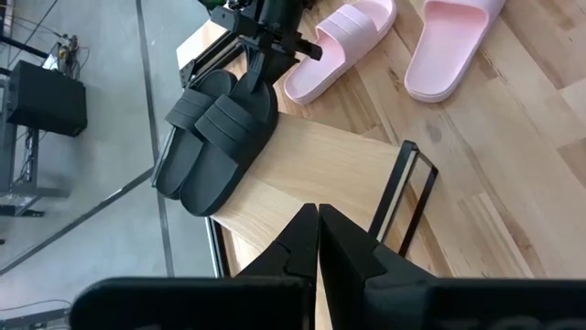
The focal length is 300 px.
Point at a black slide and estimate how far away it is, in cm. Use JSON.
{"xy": [236, 124], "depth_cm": 41.9}
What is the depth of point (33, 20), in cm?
417.9
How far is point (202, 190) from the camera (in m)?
0.464
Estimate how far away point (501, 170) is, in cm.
40.6
